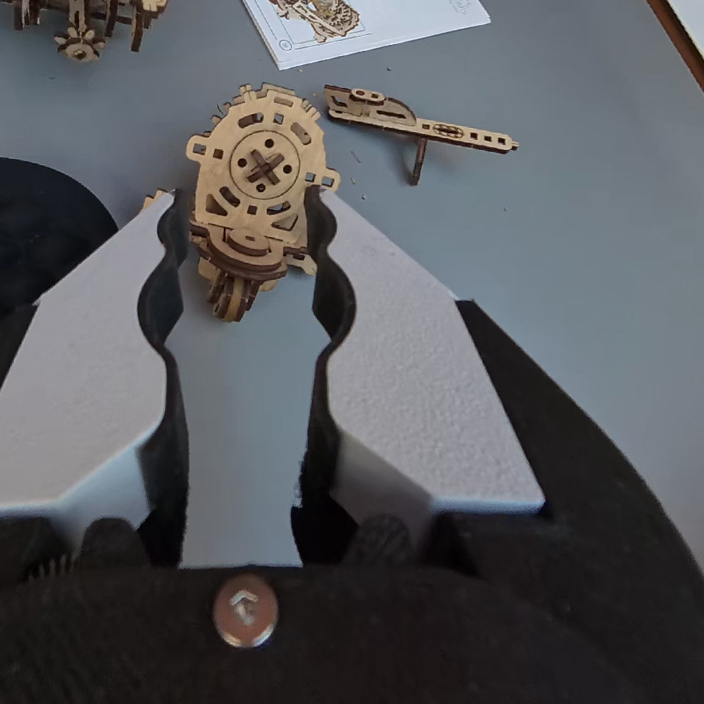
From the camera, how far is the smaller assembly at pixel (255, 196)?
~6.8 inches.
The slotted strip at pixel (420, 123) is less than 20 inches from camera, true? Reply YES or NO.
YES.
In this picture, how far from the camera is the spot at pixel (576, 170)?
~11.3 inches.
Looking at this photo, what's the depth of the spot at pixel (663, 611)?
~2.6 inches.
How far from the camera would you say the spot at pixel (664, 30) is?
~13.7 inches.
How far does the camera sit from the spot at pixel (565, 96)?
~11.7 inches.
Quick sanity check: the spot at pixel (547, 32) more than 20 inches out from the camera? Reply YES or NO.
NO.
